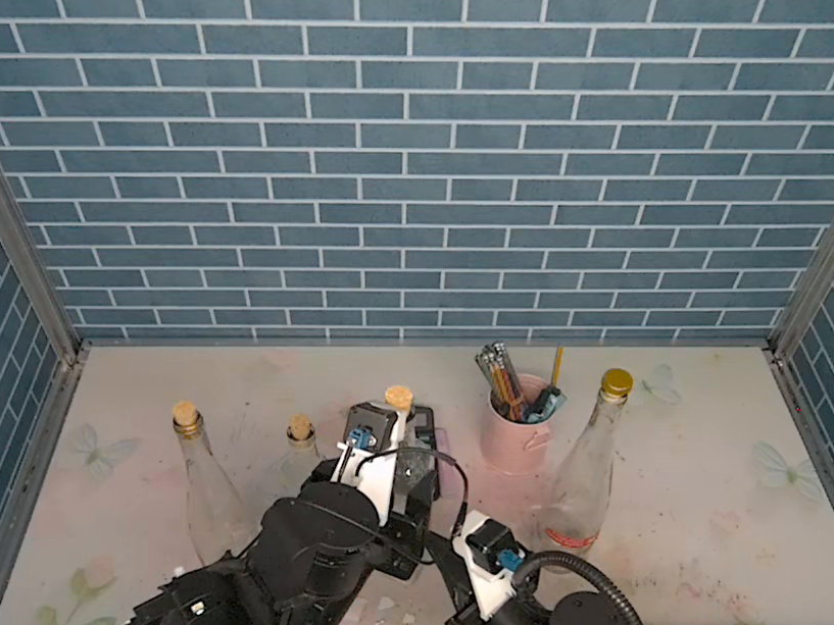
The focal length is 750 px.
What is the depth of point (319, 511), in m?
0.466
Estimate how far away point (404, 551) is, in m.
0.595
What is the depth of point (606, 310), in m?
1.233
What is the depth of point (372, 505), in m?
0.500
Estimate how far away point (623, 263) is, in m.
1.153
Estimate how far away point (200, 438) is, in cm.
73.7
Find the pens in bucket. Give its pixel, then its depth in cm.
(507, 398), 101.0 cm
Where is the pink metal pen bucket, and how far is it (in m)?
(512, 449), 1.014 m
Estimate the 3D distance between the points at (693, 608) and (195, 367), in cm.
81.5
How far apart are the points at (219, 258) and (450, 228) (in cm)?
35.1
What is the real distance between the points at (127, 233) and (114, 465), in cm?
34.2
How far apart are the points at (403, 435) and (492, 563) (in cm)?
12.4
